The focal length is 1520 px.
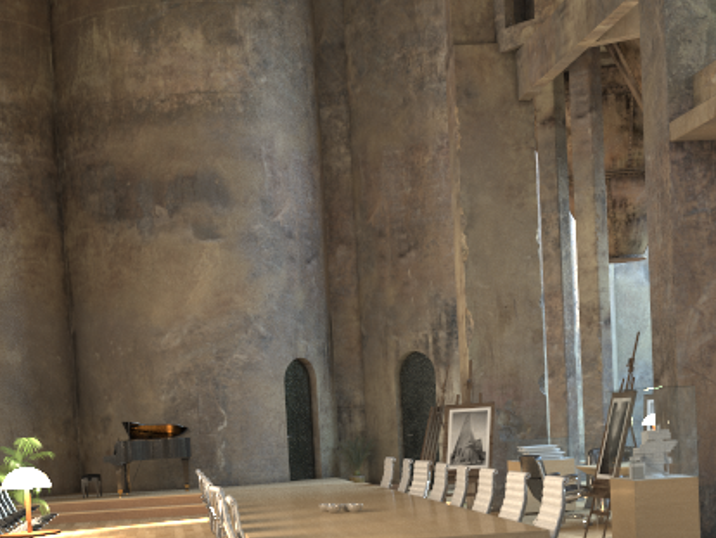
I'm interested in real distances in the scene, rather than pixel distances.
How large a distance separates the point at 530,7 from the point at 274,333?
7.83 metres

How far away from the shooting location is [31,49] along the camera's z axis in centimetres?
2899

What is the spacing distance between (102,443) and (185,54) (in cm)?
716

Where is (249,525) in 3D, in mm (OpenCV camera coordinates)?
(-719, 1693, 10036)

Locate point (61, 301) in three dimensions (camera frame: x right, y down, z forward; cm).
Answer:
(-561, 61, 2891)

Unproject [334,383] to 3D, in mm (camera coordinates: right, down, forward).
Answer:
(-453, 2209, 29743)

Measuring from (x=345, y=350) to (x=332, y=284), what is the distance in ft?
4.23

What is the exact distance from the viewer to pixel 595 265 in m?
21.1

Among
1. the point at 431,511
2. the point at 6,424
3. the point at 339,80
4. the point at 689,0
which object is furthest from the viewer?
the point at 339,80

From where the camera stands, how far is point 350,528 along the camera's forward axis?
919cm

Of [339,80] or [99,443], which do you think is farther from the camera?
[339,80]

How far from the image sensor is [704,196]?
15031mm

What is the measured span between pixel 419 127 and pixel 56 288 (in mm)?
7369

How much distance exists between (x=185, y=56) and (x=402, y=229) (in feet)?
16.4

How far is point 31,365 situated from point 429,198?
26.1 ft

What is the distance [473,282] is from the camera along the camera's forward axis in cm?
2177

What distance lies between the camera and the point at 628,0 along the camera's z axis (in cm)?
1725

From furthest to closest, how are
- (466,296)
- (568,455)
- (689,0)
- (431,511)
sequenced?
(568,455) > (466,296) > (689,0) > (431,511)

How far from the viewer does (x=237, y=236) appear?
2802 centimetres

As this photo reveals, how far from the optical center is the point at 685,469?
5422cm

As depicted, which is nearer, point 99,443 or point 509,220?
point 509,220

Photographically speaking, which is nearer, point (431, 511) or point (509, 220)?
point (431, 511)

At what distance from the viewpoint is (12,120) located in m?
28.3
